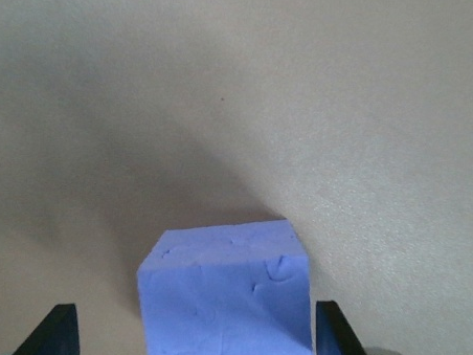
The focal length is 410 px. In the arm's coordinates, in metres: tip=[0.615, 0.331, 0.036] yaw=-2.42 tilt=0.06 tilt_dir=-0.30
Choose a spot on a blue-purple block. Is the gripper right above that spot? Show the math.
Blue-purple block: at (225, 289)
Going straight down, the gripper lands at: (197, 307)
Offset right in the image: about 0.012 m
Offset up in the image: about 0.016 m
Image right, in the arm's axes = (cos(yaw), sin(yaw)) = (cos(-2.42), sin(-2.42)) = (-0.751, -0.661)
Image up, in the arm's axes = (-sin(yaw), cos(yaw)) = (0.661, -0.751)
Move = offset right * image right + offset up * image up = 0.012 * (-0.751, -0.661) + 0.016 * (0.661, -0.751) = (0.002, -0.020) m
New position = tip + move = (0.615, 0.331) + (0.002, -0.020) = (0.617, 0.311) m
Length of the move = sqrt(0.002^2 + (-0.020)^2) = 0.02010 m
Lined up (within 0.02 m)? 0.02010 >= 0.02, so no
